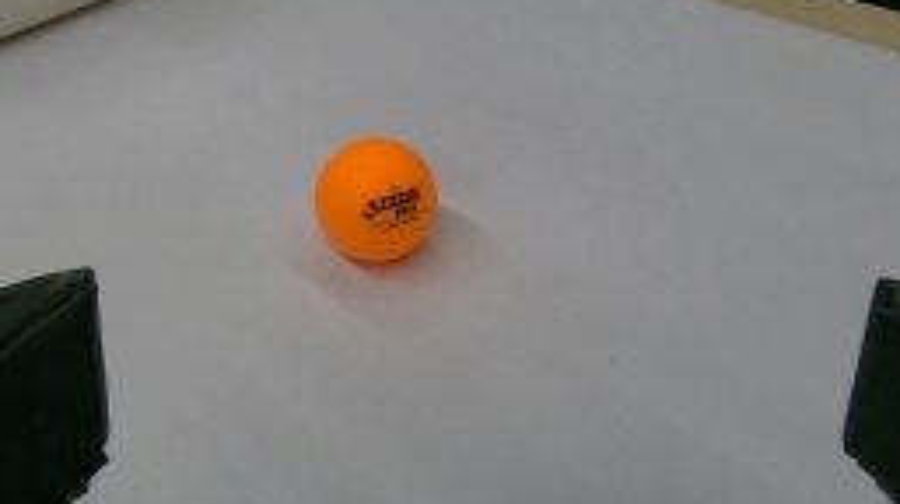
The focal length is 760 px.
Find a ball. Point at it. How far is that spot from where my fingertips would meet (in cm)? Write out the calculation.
Where the fingertips would meet: pixel (458, 282), depth ≈ 11.2 cm
Ball: pixel (376, 197), depth ≈ 22.9 cm
Forward = object depth − fingertip depth = 22.9 − 11.2 = 11.7 cm
Right of the fingertips ≈ -1.5 cm
Down from the fingertips ≈ -1.8 cm
Straight-line distance = √(forward² + right² + down²) = √(11.7² + (-1.5)² + (-1.8)²) = 11.9 cm
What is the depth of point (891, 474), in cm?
8.4
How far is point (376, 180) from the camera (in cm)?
23.1
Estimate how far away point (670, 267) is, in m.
0.245
